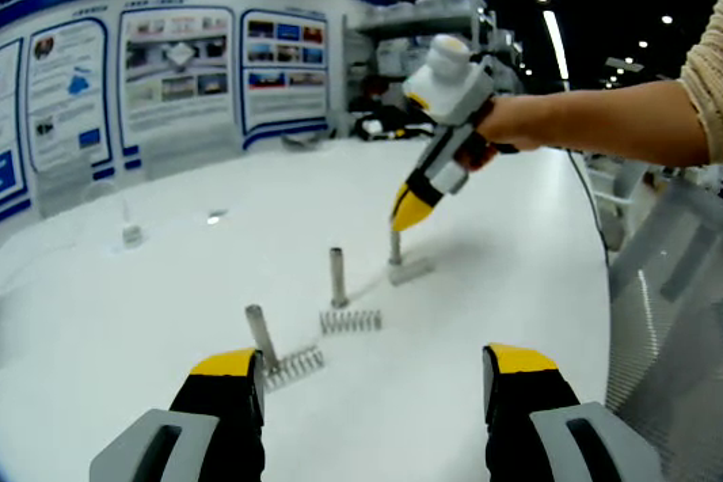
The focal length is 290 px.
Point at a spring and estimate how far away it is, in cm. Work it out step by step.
Pixel: (334, 321)
Endpoints: (320, 323), (380, 318)
Apparent size = √((380 − 320)² + (323 − 318)²) = 60 px
Physical size ≈ 5.2 cm
Depth = focal length × physical size ÷ apparent size = 290 × 5.2 ÷ 60 = 25.1 cm
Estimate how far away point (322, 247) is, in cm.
36.5
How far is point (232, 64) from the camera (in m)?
1.851
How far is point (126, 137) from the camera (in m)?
1.392
